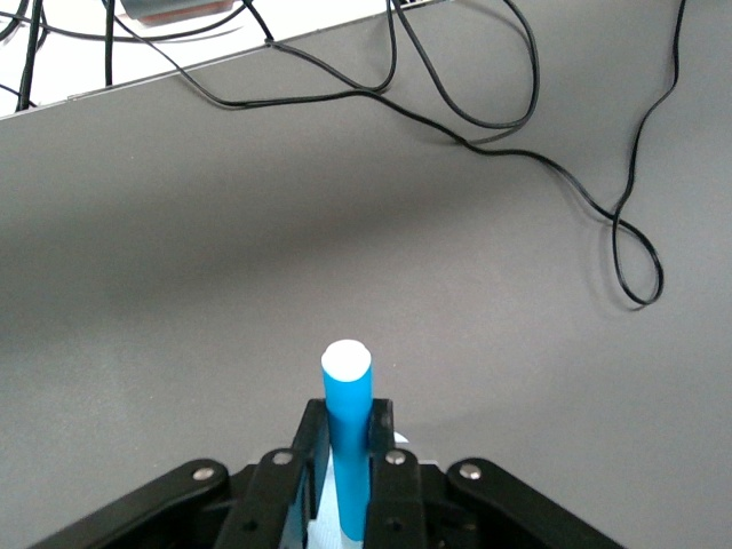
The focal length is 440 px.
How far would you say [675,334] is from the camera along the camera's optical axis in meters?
0.35

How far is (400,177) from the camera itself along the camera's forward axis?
14.45 inches

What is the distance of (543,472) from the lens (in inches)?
12.63

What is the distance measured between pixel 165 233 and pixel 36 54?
0.21 m

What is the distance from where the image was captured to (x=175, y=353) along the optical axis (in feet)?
1.07

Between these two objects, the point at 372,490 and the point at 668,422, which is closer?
the point at 372,490

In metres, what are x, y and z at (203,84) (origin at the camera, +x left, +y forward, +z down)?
(0.143, 0.379, -0.165)

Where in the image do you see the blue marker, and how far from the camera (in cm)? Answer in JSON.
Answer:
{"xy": [345, 447], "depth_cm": 15.5}

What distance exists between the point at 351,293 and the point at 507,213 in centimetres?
14.5

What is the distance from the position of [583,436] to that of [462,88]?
302 mm

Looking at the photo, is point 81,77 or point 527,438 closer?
point 527,438

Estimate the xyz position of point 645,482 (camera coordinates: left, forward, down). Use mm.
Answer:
(-204, 323, 152)

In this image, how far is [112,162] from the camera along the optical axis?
14.13 inches

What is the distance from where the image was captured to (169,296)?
0.34 meters

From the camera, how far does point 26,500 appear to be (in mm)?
301

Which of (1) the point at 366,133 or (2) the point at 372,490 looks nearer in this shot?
(2) the point at 372,490

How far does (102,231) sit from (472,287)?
29.5 cm

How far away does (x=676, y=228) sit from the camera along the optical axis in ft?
1.21
